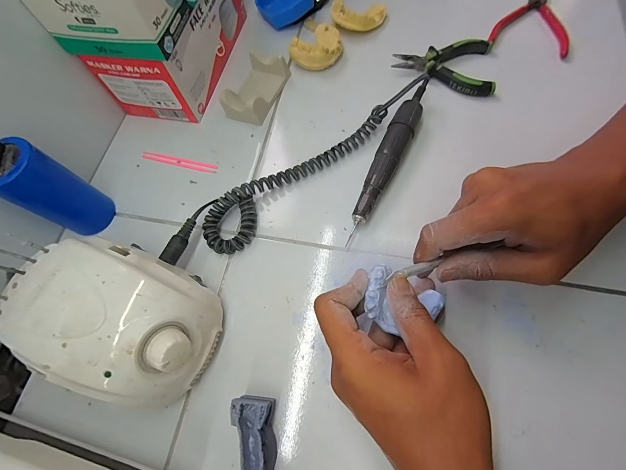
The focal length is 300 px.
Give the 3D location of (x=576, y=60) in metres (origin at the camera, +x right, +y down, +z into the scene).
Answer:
(0.300, -0.198, 0.345)

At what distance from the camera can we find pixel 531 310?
10.23 inches

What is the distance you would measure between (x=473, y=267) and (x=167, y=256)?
255 mm

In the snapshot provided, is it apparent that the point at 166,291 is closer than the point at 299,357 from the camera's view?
Yes

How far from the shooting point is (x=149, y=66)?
297 millimetres

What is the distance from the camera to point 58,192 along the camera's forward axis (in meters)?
0.277

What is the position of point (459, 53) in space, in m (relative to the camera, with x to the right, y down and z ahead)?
(0.176, -0.216, 0.363)

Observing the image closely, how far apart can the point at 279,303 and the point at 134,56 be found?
271 mm

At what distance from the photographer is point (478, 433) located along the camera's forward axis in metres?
0.164

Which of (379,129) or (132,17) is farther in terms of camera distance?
(379,129)

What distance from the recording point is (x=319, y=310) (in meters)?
0.216

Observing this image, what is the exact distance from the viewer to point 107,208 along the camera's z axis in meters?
0.321

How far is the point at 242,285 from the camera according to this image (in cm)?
29.0

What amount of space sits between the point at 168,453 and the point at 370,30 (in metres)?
0.501

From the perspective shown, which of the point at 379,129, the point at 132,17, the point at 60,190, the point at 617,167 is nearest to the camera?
the point at 617,167

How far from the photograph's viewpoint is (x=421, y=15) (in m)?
0.461

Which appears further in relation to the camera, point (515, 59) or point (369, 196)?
point (515, 59)

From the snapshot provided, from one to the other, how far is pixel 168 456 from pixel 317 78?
0.417 metres

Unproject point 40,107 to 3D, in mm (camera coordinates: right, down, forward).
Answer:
(-309, -144, 344)

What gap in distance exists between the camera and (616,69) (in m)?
0.326

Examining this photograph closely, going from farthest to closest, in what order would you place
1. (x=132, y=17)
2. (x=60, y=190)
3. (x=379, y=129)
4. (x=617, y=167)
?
(x=379, y=129), (x=60, y=190), (x=132, y=17), (x=617, y=167)

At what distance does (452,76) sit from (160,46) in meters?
0.304

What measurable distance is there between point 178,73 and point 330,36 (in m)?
0.190
